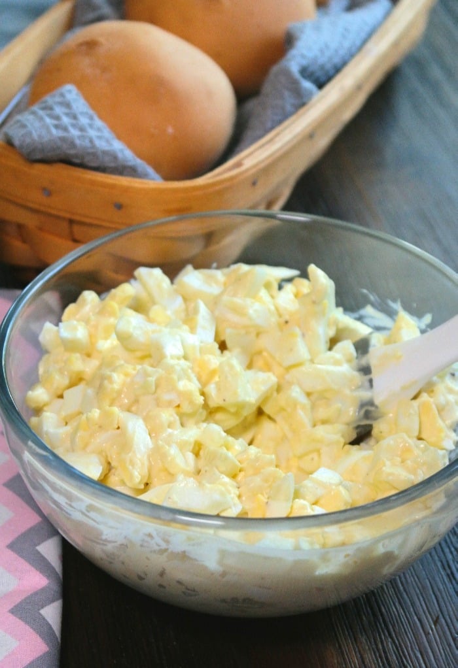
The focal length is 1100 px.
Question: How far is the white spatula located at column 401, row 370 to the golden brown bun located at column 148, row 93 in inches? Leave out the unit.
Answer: 8.3

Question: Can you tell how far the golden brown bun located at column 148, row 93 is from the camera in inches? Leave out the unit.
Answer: 22.3

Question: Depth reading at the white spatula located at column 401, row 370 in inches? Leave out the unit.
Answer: 18.0

